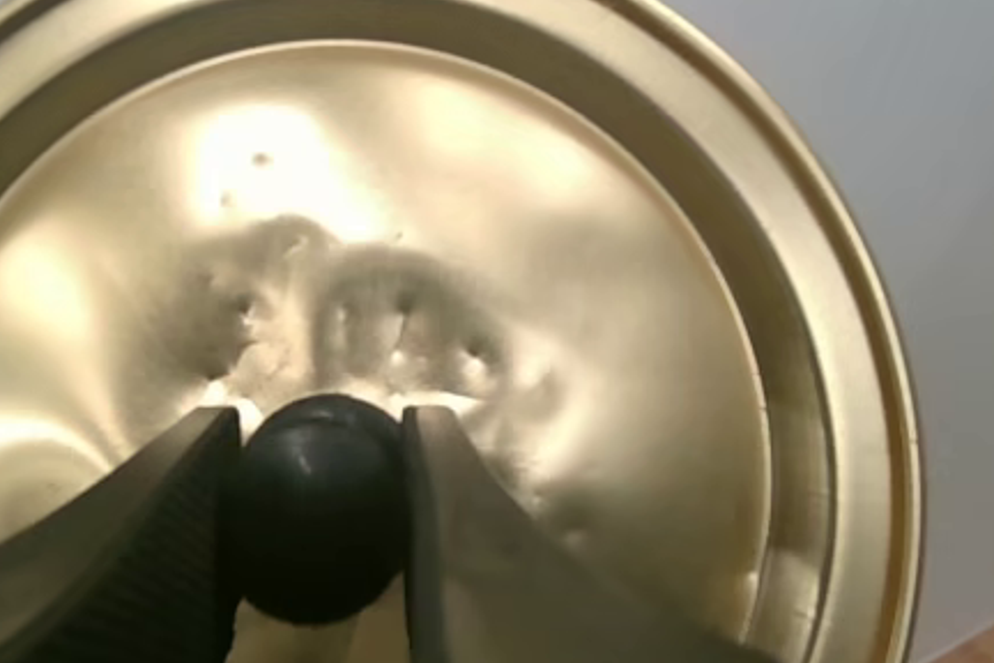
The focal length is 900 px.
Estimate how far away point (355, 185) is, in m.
0.14
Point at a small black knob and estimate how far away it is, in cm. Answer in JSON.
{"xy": [314, 535], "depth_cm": 11.4}
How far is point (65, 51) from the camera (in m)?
0.14
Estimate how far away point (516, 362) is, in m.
0.14
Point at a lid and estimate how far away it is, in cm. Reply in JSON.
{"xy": [268, 157], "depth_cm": 14.2}
